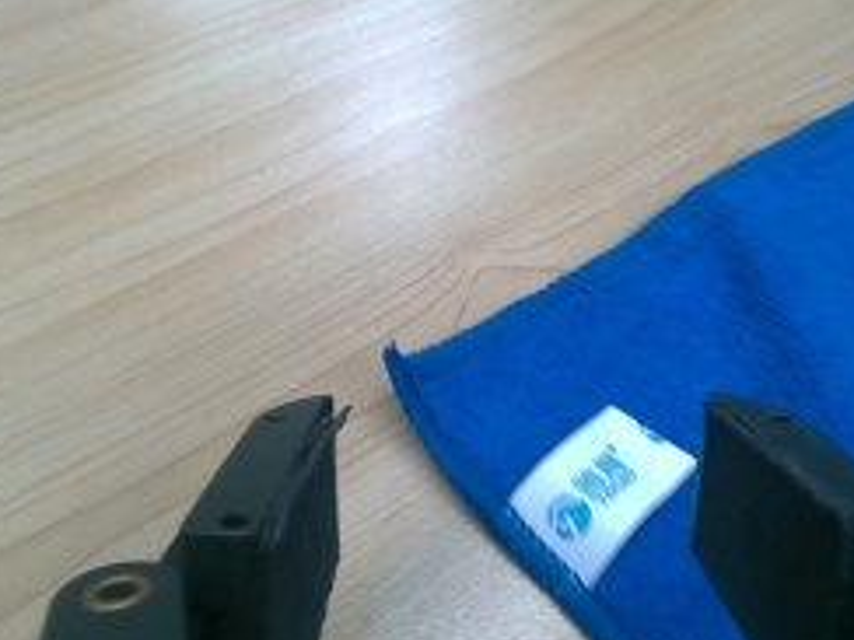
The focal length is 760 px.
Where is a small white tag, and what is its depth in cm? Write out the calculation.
Pixel: (610, 473)
Opposite edges: (561, 442), (643, 524)
Span in the image = √((643 − 561)² + (524 − 442)²) = 116 px
Real span ≈ 2.2 cm
Depth = focal length × real span / span in the image = 760 × 2.2 / 116 = 14.4 cm
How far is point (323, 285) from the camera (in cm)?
17.0
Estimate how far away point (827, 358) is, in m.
0.163
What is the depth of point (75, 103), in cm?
20.0
